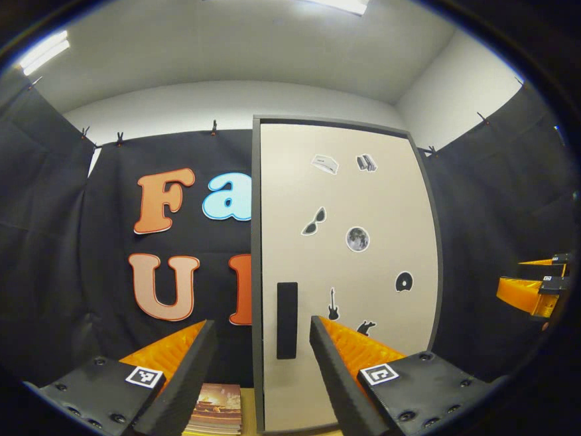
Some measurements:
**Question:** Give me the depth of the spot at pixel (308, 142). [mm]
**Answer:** Around 385 mm.

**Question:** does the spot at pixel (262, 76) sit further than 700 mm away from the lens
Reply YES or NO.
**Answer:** YES

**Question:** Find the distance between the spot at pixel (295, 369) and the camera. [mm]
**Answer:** Roughly 280 mm.

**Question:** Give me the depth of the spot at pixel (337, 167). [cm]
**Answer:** Estimated at 37.7 cm.

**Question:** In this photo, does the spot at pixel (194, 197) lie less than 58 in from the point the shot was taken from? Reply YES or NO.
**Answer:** YES

